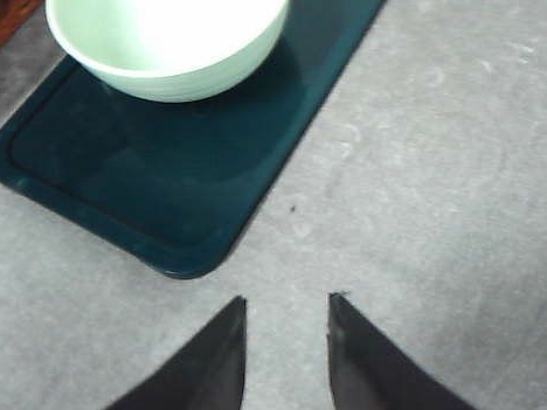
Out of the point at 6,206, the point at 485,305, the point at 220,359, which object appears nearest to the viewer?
the point at 220,359

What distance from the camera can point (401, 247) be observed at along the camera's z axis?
270 mm

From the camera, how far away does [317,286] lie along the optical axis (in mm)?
267

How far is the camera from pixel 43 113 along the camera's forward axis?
1.073ft

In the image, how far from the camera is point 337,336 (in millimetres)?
105

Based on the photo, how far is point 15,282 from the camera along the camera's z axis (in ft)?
0.941

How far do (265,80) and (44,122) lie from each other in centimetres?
13.7

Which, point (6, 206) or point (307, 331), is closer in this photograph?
point (307, 331)

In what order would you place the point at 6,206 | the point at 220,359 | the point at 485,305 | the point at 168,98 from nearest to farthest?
the point at 220,359
the point at 485,305
the point at 168,98
the point at 6,206

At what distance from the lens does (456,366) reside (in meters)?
0.244

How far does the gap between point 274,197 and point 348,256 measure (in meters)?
0.052

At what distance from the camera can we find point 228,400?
10.0 cm

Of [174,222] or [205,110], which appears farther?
[205,110]

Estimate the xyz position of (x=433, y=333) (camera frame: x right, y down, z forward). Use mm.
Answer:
(75, 61, 251)

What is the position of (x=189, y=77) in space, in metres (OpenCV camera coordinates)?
(-0.040, -0.062, 0.254)

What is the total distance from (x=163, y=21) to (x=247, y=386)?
0.222 metres

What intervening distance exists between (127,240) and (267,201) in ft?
0.249

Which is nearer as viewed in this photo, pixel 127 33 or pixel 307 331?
pixel 307 331

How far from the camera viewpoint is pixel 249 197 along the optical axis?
284 mm

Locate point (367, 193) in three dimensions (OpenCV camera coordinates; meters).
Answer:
(0.051, -0.006, 0.284)

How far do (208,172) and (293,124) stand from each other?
0.056m

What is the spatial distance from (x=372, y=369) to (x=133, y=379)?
0.197 metres

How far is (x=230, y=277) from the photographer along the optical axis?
27.4 cm
